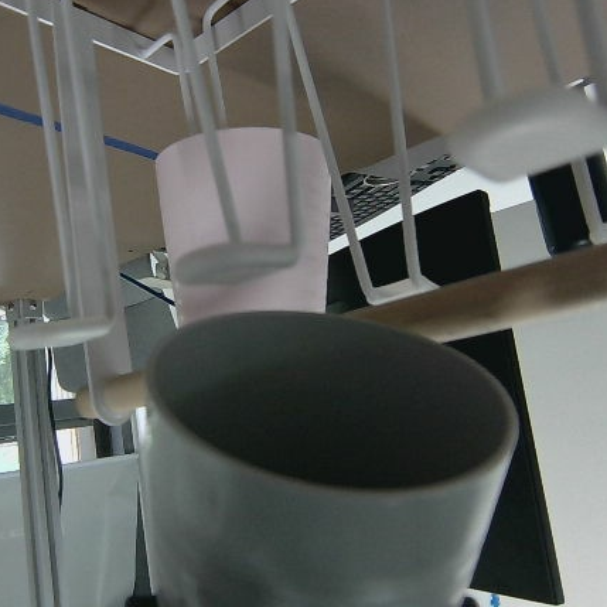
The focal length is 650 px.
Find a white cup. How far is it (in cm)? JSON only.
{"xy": [327, 454], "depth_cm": 15.6}
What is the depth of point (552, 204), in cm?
62.6
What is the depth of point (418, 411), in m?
0.14
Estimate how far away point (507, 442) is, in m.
0.11
